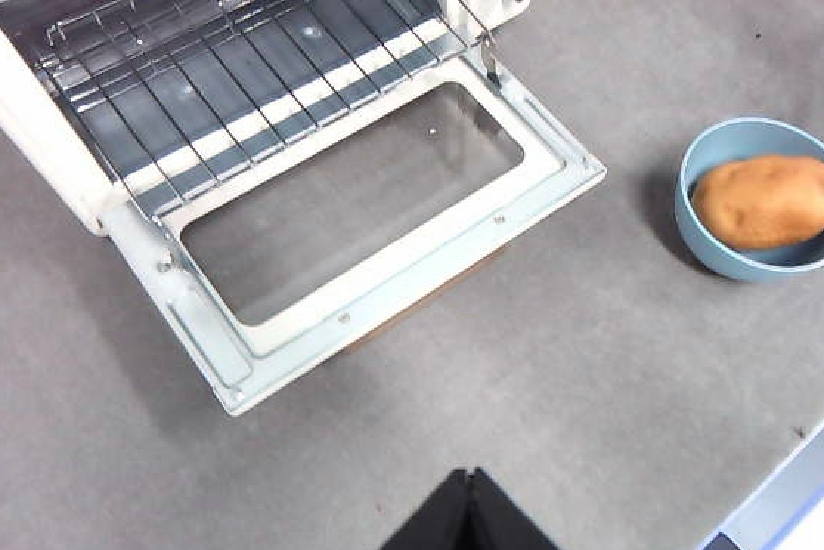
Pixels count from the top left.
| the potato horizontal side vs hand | right |
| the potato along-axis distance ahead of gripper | 35.5 centimeters |
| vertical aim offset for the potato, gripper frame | up by 1.0 centimeters |
